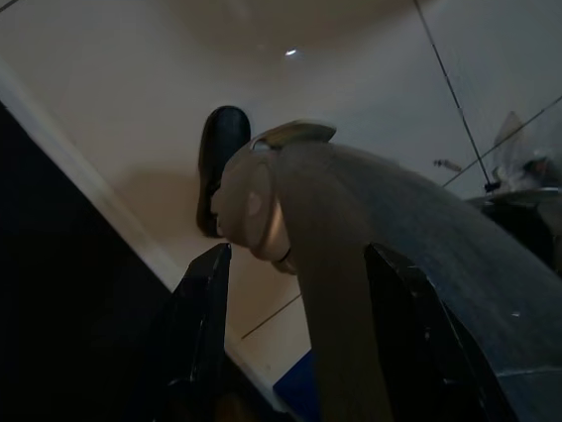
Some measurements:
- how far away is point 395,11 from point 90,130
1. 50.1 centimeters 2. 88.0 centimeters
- 1
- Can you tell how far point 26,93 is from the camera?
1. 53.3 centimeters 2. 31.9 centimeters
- 1
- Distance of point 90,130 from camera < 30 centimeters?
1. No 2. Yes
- 1
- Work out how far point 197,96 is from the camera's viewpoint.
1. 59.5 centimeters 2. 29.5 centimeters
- 1
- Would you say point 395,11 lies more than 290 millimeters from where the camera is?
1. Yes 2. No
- 1
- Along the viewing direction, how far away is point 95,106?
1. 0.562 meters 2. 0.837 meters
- 1
